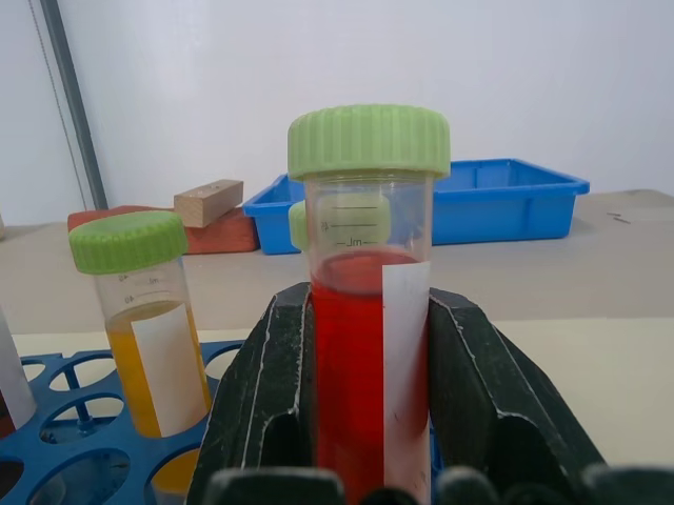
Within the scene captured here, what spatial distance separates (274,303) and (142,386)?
7.7 cm

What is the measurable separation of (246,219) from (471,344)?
42.0cm

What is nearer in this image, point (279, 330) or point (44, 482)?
point (279, 330)

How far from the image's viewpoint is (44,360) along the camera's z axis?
0.180 metres

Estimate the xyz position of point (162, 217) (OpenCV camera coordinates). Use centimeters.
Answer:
(-5.5, -1.1, 13.5)

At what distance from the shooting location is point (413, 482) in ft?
0.273

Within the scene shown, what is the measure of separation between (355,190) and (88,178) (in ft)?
3.176

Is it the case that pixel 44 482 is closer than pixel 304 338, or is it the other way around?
pixel 304 338

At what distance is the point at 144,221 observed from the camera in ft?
0.430

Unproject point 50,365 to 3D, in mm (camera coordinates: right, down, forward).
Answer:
(-120, 48, 175)

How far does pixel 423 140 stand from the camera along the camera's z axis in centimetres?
7.5

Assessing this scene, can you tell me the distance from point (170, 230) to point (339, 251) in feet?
0.237

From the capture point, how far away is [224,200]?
507 mm

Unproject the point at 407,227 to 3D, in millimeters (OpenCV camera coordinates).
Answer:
(14, -5, 79)

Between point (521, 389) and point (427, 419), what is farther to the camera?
point (427, 419)

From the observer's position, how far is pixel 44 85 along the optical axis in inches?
31.49

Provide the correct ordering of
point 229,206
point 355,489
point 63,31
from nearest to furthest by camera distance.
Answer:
1. point 355,489
2. point 229,206
3. point 63,31

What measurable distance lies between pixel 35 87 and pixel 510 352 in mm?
1008

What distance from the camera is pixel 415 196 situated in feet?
0.262

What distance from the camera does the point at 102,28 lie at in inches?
30.23

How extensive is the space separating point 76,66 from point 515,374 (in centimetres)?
98.1

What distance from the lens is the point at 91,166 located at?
34.28 inches

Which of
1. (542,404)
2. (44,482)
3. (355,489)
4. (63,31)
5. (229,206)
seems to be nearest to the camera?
(542,404)
